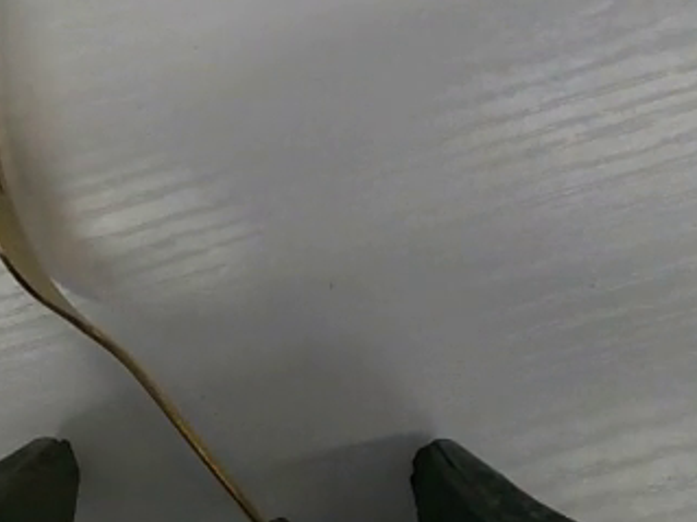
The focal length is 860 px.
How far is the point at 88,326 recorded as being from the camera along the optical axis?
0.14 m

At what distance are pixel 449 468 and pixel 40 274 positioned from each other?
7.2cm

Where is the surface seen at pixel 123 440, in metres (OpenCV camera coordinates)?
(-0.039, 0.031, 0.142)

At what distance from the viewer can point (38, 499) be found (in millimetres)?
120

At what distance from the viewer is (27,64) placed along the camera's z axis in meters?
0.14

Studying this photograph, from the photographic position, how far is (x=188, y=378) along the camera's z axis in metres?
0.14

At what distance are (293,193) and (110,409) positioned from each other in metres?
0.05

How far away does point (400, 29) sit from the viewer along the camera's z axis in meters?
0.14

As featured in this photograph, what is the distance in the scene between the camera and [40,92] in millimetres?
136

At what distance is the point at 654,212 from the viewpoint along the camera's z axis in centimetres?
14.5

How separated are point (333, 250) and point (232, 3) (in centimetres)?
4.2

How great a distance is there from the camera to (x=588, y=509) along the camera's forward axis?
0.488 ft

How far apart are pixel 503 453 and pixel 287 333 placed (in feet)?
0.14

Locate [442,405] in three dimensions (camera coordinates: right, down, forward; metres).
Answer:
(0.016, 0.025, 0.145)

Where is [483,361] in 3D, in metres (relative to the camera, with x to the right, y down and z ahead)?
(0.023, 0.017, 0.145)

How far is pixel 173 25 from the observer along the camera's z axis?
0.14 m

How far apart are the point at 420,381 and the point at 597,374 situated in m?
0.03

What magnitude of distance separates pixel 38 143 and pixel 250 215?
1.42 inches
